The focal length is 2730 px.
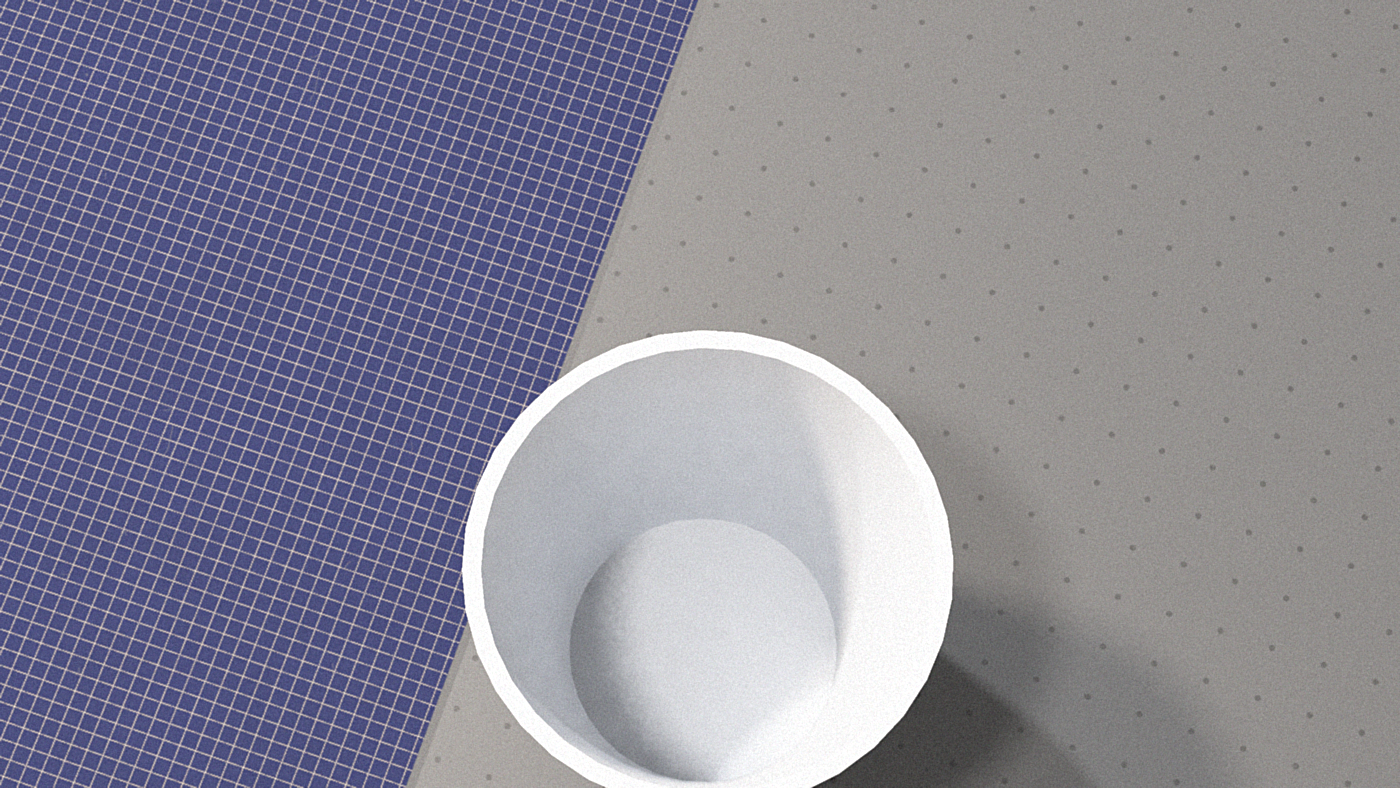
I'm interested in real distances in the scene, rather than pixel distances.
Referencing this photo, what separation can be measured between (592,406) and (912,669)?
0.07 m

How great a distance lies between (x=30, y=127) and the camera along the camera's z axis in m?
1.42

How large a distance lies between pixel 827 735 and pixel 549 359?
90.2 cm

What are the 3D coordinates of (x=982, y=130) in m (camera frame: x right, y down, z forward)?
(0.058, -0.055, 0.565)

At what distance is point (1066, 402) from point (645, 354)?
0.375ft

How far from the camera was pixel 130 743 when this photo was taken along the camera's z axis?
1.33 meters

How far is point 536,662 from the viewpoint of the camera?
0.49 m

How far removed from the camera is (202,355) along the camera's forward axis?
1384 millimetres

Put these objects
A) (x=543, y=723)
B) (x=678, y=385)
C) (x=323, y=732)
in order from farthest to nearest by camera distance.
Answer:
(x=323, y=732), (x=678, y=385), (x=543, y=723)

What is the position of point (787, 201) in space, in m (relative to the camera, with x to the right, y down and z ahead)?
(0.018, -0.040, 0.560)

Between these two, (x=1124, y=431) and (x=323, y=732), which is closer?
(x=1124, y=431)

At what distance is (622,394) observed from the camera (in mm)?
480

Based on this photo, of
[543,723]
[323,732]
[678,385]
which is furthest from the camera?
[323,732]

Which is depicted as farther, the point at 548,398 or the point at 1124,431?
the point at 1124,431

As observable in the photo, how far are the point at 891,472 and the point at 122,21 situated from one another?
104.1cm

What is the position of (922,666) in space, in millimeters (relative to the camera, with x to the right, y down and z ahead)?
(37, 45, 456)

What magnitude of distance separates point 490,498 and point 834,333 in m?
0.11

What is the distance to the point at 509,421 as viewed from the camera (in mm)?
1375

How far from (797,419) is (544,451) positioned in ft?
0.15

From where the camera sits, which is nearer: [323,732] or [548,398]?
[548,398]

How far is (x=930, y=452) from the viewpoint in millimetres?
545

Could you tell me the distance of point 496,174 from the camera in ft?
4.64

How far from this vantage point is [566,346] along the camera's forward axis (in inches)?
54.61
